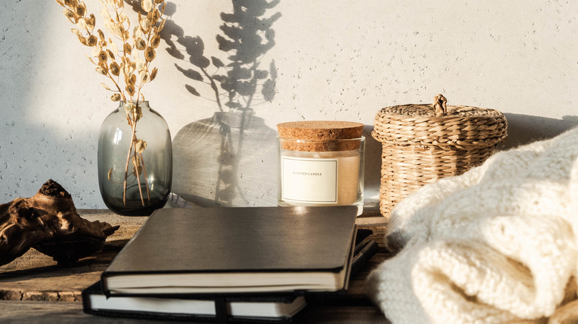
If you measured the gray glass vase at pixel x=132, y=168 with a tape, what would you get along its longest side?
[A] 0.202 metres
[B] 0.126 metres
[B] 0.126 metres
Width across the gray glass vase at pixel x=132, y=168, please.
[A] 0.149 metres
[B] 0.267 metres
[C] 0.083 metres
[C] 0.083 metres
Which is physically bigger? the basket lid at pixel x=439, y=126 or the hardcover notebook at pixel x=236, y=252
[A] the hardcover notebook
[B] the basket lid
[A] the hardcover notebook
